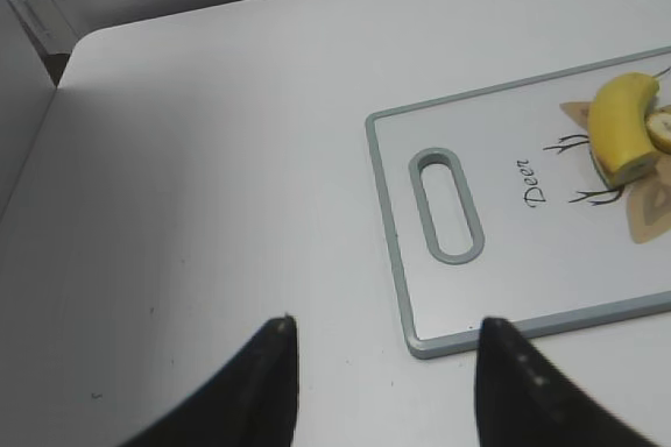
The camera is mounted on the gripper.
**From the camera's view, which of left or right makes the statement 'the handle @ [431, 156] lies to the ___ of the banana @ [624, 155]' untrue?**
right

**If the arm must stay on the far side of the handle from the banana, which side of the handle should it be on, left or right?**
left

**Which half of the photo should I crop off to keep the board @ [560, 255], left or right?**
left

